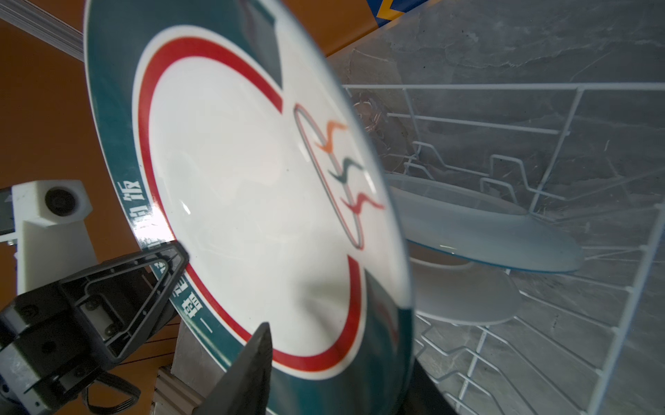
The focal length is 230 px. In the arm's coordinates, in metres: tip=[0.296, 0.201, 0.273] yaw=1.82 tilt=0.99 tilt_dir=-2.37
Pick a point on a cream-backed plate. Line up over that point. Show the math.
Cream-backed plate: at (246, 172)
Spot straight below the gripper: (324, 333)
Error right in the picture ≈ -0.013 m
Error up in the picture ≈ 0.058 m
Picture right, in the arm's axes = (cos(yaw), sin(yaw)) = (cos(1.82), sin(1.82)) = (-0.247, 0.969)
Picture up, in the arm's axes = (-sin(yaw), cos(yaw)) = (-0.969, -0.247)
Move = error right * picture right + error up * picture up = -0.013 * (-0.247, 0.969) + 0.058 * (-0.969, -0.247) = (-0.053, -0.027) m
Goal = tip + move = (0.296, 0.201) + (-0.053, -0.027) = (0.243, 0.174) m
Distance to move = sqrt((-0.053)^2 + (-0.027)^2) = 0.059 m
Lined up to begin with (within 0.02 m)? 0.059 >= 0.02, so no
